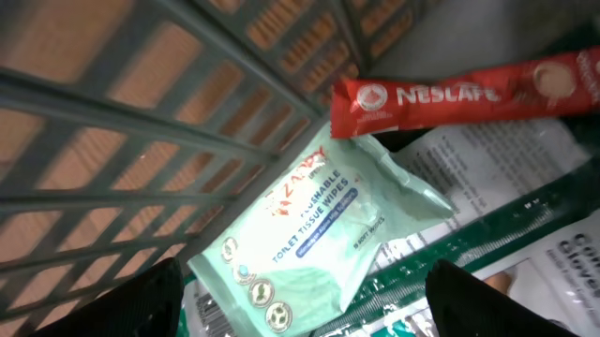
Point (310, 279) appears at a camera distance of fifteen centimetres.
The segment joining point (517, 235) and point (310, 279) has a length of ten centimetres.
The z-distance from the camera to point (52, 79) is six centimetres.
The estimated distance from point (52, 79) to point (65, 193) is four centimetres.
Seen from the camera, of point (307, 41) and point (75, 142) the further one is point (307, 41).
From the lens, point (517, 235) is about fourteen centimetres away.
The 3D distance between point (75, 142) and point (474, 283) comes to eleven centimetres.
